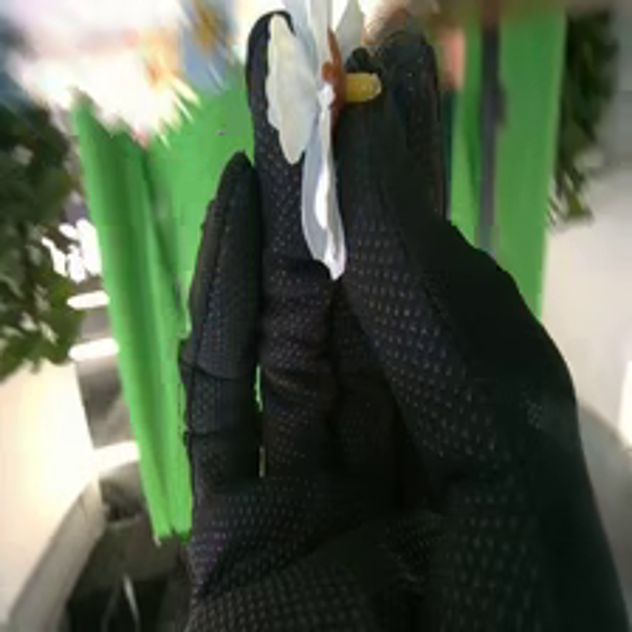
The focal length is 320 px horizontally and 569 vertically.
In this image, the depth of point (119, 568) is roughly 2686 mm.
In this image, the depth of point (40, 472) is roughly 2512 mm.
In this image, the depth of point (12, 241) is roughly 2076 mm.
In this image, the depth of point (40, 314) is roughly 2190 mm.
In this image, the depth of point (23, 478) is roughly 2400 mm.
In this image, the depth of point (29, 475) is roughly 2436 mm.
